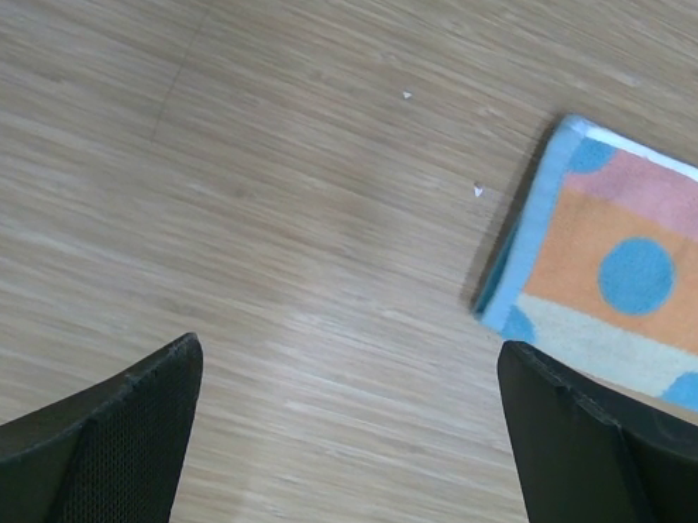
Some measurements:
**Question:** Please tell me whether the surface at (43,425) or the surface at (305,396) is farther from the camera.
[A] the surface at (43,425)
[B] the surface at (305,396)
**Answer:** [B] the surface at (305,396)

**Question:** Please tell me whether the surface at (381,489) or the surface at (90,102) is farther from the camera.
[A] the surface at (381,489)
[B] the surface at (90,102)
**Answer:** [A] the surface at (381,489)

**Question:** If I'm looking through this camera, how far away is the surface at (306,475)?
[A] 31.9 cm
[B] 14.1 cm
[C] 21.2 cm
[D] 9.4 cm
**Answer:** [A] 31.9 cm

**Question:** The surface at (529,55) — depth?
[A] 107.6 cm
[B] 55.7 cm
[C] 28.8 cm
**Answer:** [C] 28.8 cm

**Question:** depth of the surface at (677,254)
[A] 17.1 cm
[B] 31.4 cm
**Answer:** [B] 31.4 cm

